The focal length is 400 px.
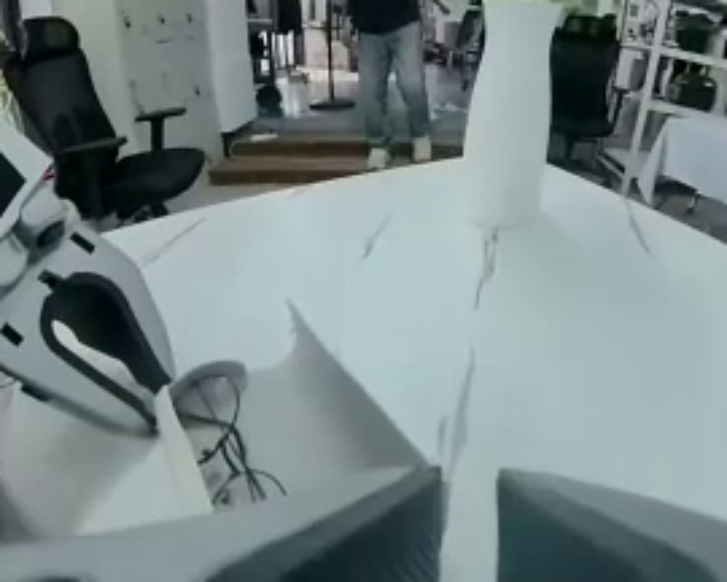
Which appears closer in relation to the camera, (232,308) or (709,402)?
(709,402)

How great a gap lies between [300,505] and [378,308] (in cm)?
25.6

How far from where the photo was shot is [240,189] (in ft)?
8.82

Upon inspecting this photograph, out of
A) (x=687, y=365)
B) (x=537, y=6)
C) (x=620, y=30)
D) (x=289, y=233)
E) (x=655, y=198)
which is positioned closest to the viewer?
(x=687, y=365)

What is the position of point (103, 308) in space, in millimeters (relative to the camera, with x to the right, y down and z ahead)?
(-166, 12, 250)

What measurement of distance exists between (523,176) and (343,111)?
334.7cm

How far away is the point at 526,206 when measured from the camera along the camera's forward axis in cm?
40.9

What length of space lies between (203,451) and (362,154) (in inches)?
110.99

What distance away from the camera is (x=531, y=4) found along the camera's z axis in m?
0.29

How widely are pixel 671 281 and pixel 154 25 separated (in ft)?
8.40

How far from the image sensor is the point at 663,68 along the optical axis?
6.464 ft

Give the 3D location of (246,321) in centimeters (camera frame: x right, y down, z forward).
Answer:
(-9.3, 2.5, 33.0)

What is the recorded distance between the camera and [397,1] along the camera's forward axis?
2.04 m

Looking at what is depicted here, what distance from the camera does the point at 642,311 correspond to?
291 millimetres

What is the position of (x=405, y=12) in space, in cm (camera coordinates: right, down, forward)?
(16.9, -162.6, 208.5)

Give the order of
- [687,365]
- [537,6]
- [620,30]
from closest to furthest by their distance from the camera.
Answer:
[687,365] → [537,6] → [620,30]

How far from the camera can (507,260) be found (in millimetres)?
373

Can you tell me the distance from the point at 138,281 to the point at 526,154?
355mm

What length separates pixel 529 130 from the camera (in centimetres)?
36.1

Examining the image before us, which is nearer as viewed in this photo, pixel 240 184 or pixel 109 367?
pixel 109 367

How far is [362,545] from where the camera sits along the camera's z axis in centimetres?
7.2

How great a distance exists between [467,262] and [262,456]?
0.25 m

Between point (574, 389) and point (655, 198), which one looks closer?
point (574, 389)
